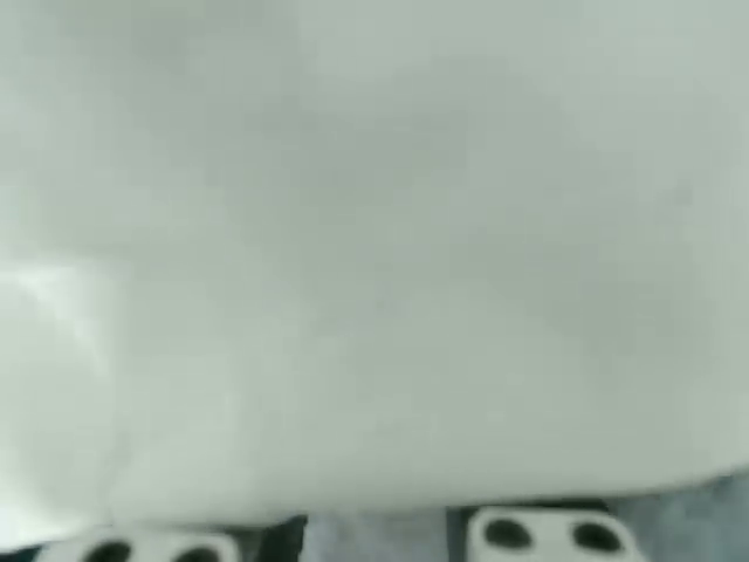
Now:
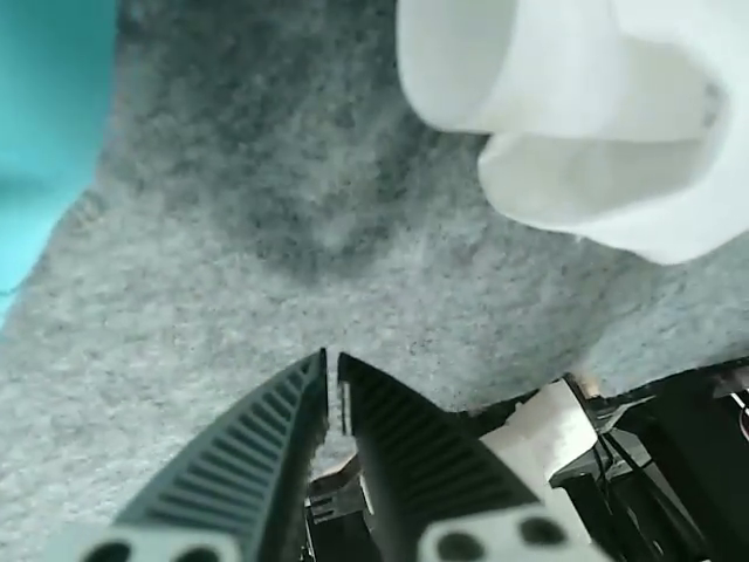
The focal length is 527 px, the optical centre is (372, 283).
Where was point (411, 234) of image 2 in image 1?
out of view
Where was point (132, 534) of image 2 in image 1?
on the gripper
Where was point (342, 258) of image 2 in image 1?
out of view
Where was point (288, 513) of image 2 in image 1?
on the gripper
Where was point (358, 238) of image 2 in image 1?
out of view
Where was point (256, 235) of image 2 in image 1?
out of view
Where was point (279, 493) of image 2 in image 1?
on the gripper
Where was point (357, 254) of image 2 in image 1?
out of view
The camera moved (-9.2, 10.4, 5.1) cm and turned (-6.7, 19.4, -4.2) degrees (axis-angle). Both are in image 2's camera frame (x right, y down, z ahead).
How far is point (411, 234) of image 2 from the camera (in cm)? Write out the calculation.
In image 1: out of view, so can't triangulate
Depth by eye: about 13.1 cm
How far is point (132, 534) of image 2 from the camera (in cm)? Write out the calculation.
In image 1: it moves with the camera, so can't triangulate
Depth by eye: about 7.3 cm
